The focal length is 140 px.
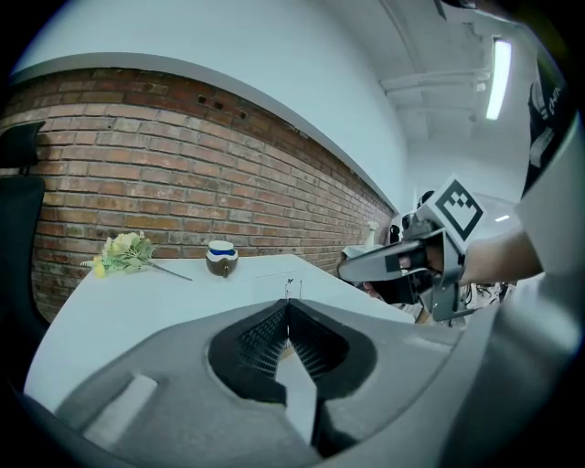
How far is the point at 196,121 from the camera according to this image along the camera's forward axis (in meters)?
0.392

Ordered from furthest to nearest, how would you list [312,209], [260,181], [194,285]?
1. [312,209]
2. [260,181]
3. [194,285]

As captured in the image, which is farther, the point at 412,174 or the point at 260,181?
the point at 412,174

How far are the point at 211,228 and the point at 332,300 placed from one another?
540 millimetres

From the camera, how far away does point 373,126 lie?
39.07 inches

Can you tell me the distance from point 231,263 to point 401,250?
0.397 meters

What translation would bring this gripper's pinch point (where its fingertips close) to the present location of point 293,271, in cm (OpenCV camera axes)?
(0.3, 10.1, 42.3)

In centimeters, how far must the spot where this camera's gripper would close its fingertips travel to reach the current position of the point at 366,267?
7.5

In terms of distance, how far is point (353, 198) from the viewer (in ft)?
3.984

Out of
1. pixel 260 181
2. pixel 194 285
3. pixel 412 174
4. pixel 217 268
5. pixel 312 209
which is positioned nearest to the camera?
pixel 194 285

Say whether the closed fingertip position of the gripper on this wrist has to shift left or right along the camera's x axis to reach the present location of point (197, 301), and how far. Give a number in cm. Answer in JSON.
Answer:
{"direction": "left", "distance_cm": 21.5}

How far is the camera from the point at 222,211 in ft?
1.840

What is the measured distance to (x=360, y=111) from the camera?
82.1cm

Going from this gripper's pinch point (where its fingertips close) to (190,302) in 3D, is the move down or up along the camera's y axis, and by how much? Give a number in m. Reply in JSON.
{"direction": "down", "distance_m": 0.100}

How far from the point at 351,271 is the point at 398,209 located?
2.834m

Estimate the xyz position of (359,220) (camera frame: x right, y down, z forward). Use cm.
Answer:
(74.5, -12.4, 140.8)

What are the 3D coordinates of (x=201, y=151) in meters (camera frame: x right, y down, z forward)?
(-0.354, -0.321, 0.445)

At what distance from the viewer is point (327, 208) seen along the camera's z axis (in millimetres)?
1003

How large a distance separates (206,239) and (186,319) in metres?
0.403

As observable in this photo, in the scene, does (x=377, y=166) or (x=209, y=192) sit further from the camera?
(x=377, y=166)

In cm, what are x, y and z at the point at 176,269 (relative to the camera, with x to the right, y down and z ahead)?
(-34.2, 11.1, 33.7)

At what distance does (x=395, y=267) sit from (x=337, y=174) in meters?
1.033

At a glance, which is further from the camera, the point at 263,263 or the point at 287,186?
the point at 287,186

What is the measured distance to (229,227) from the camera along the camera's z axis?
1.958 feet

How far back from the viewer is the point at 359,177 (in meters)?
1.222

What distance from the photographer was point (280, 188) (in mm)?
714

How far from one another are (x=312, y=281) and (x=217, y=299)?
0.317 m
